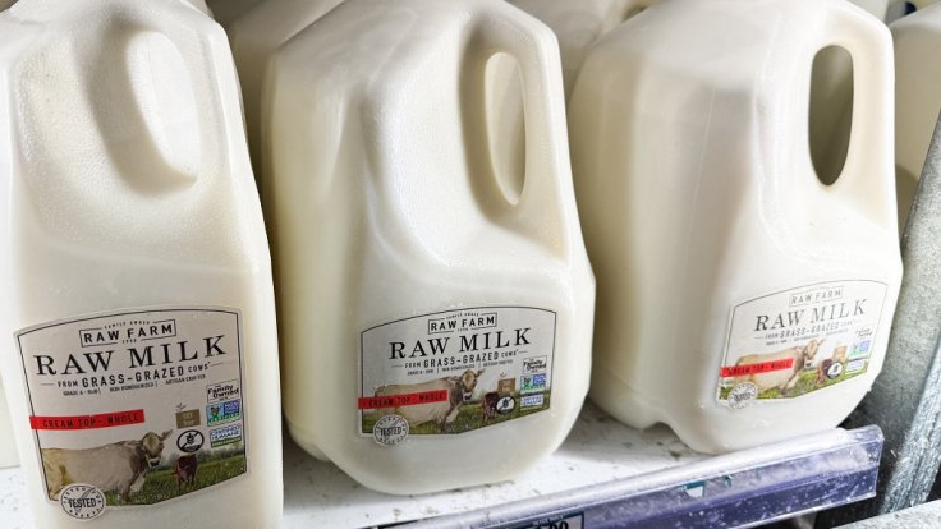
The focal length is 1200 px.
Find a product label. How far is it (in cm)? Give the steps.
Pixel: (134, 405)
Endpoints: (32, 431), (242, 377)
Apparent size = √((242 - 32)² + (431 - 377)²) = 217 px
Physical size ≈ 8.9 cm
Distance from the camera = focal length · physical size / apparent size = 1200 · 8.9 / 217 = 49.2 cm
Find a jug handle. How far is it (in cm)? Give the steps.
Pixel: (538, 124)
Endpoints: (508, 14), (559, 242)
Apparent size = √((559 - 508)² + (242 - 14)²) = 234 px
Physical size ≈ 10.1 cm
Distance from the camera = focal length · physical size / apparent size = 1200 · 10.1 / 234 = 51.8 cm
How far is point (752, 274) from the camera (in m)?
0.544
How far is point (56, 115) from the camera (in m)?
0.451
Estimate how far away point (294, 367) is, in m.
0.541
